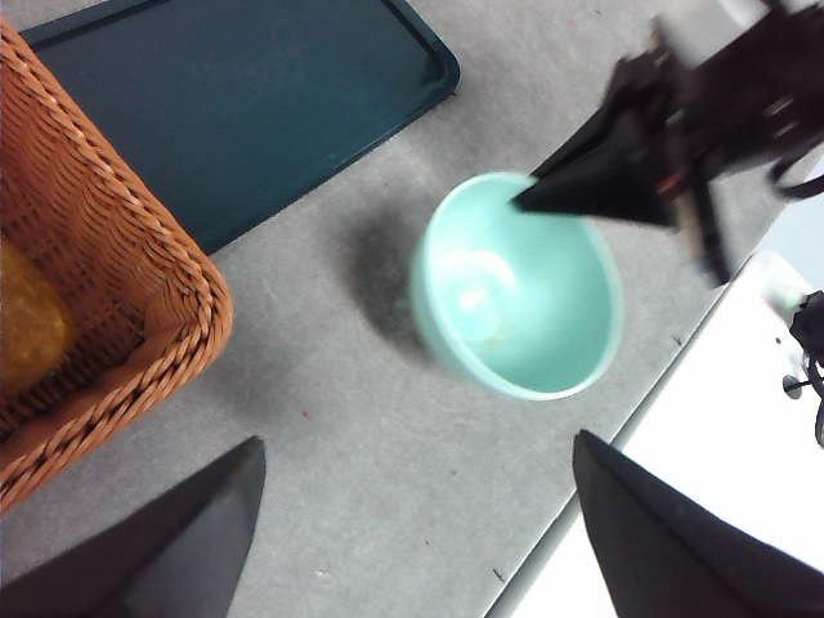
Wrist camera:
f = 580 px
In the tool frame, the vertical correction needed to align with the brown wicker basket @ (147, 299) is 0.025 m down.
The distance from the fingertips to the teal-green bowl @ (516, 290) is 0.251 m.
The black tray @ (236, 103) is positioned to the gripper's left.
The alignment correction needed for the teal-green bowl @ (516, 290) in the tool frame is 0.058 m right and 0.045 m down.
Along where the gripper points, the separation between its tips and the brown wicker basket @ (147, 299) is 0.166 m.
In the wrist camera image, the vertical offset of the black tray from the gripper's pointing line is 0.063 m up.
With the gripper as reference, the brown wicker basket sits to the left.
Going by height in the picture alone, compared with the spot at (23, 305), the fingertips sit lower.
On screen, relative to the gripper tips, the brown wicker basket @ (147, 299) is higher.
